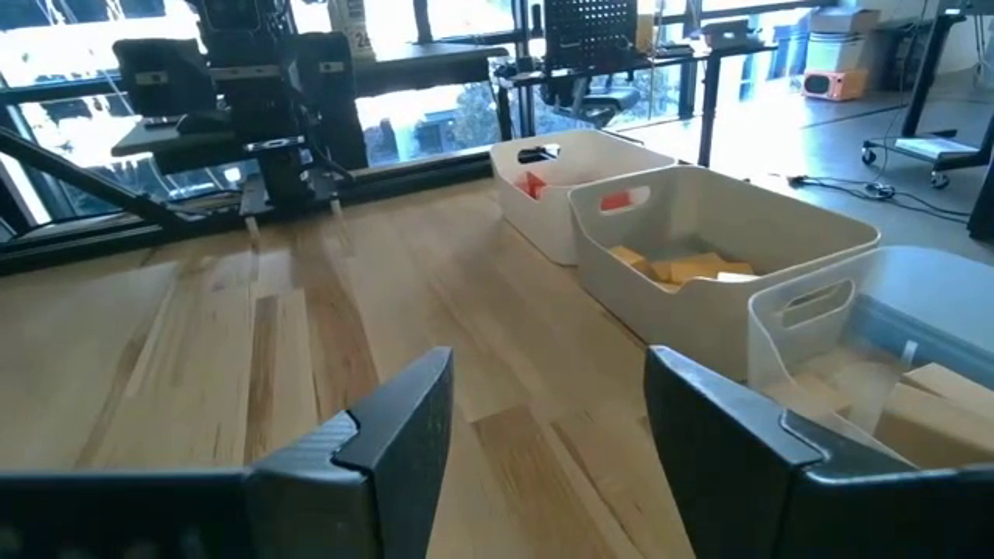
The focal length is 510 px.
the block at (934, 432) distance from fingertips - 23.1 centimeters
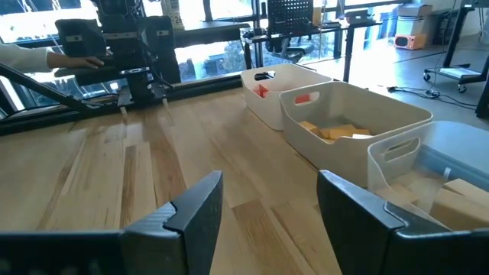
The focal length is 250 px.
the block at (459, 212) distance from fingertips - 23.1 centimeters
